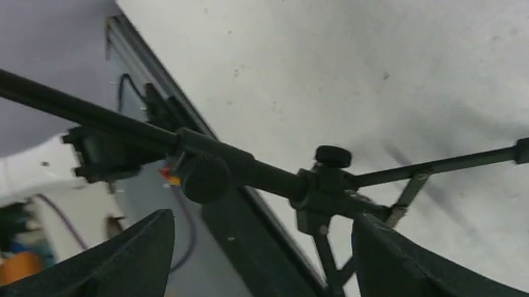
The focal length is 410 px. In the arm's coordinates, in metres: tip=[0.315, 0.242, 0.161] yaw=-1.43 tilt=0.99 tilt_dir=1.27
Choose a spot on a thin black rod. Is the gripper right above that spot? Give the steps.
Thin black rod: at (507, 153)
Where the gripper would land: (490, 122)
Error right in the image ≈ 0.018 m
Error up in the image ≈ -0.009 m
Image right, in the arm's axes = (cos(yaw), sin(yaw)) = (cos(-1.43), sin(-1.43)) = (0.140, -0.990)
Image up, in the arm's axes = (-sin(yaw), cos(yaw)) = (0.990, 0.140)
Move = error right * image right + error up * image up = 0.018 * (0.140, -0.990) + (-0.009) * (0.990, 0.140) = (-0.006, -0.019) m
New position = tip + move = (0.315, 0.242) + (-0.006, -0.019) = (0.309, 0.223) m
Distance to move = sqrt((-0.006)^2 + (-0.019)^2) = 0.01992 m
Lined up (within 0.02 m)? 0.01992 < 0.02, so yes
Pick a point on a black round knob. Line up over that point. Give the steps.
Black round knob: at (332, 157)
Where the gripper would land: (490, 122)
Error right in the image ≈ -0.048 m
Error up in the image ≈ -0.019 m
Image right, in the arm's axes = (cos(yaw), sin(yaw)) = (cos(-1.43), sin(-1.43)) = (0.140, -0.990)
Image up, in the arm's axes = (-sin(yaw), cos(yaw)) = (0.990, 0.140)
Move = error right * image right + error up * image up = -0.048 * (0.140, -0.990) + (-0.019) * (0.990, 0.140) = (-0.026, 0.045) m
New position = tip + move = (0.315, 0.242) + (-0.026, 0.045) = (0.289, 0.287) m
Distance to move = sqrt((-0.026)^2 + 0.045^2) = 0.052 m
Already lined up (within 0.02 m)? 0.052 >= 0.02, so no
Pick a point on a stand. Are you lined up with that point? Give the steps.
Stand: at (209, 165)
Where the gripper would land: (490, 122)
Error right in the image ≈ -0.042 m
Error up in the image ≈ 0.003 m
Image right, in the arm's axes = (cos(yaw), sin(yaw)) = (cos(-1.43), sin(-1.43)) = (0.140, -0.990)
Image up, in the arm's axes = (-sin(yaw), cos(yaw)) = (0.990, 0.140)
Move = error right * image right + error up * image up = -0.042 * (0.140, -0.990) + 0.003 * (0.990, 0.140) = (-0.003, 0.042) m
New position = tip + move = (0.315, 0.242) + (-0.003, 0.042) = (0.312, 0.284) m
Distance to move = sqrt((-0.003)^2 + 0.042^2) = 0.042 m
Lined up (within 0.02 m)? 0.042 >= 0.02, so no
